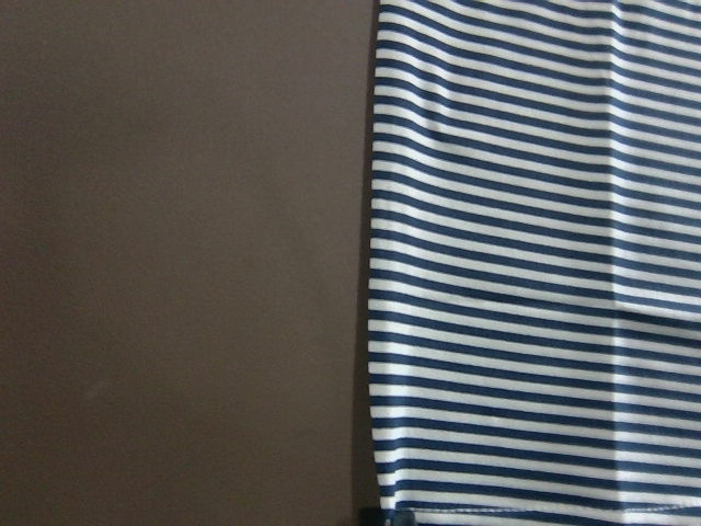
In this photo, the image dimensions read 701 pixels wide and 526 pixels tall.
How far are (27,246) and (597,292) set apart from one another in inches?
7.62

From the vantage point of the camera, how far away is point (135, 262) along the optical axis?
0.528ft

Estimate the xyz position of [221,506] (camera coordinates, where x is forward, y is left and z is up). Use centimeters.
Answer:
(15.7, 4.0, -7.4)

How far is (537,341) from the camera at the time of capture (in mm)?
180

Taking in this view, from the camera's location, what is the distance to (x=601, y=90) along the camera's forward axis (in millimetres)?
203

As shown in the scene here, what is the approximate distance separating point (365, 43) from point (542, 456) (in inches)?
6.15

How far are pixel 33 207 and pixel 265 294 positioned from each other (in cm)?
7.7

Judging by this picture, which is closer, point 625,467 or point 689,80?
point 625,467

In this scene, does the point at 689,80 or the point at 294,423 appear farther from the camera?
the point at 689,80

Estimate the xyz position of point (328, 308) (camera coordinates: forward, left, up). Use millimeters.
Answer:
(167, 8, -14)

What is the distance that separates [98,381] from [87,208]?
5.4 centimetres

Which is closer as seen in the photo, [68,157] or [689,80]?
[68,157]

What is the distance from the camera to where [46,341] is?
0.155 meters

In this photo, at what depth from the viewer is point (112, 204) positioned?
0.161 meters

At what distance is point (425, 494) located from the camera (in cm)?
16.6

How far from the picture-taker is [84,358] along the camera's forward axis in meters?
0.156

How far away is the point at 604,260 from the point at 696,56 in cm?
10.1

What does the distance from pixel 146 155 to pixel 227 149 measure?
2.6 centimetres

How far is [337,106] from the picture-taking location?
0.174 metres

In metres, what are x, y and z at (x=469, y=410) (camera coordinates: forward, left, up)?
(0.173, -0.040, -0.049)

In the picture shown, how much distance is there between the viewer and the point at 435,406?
6.72 inches
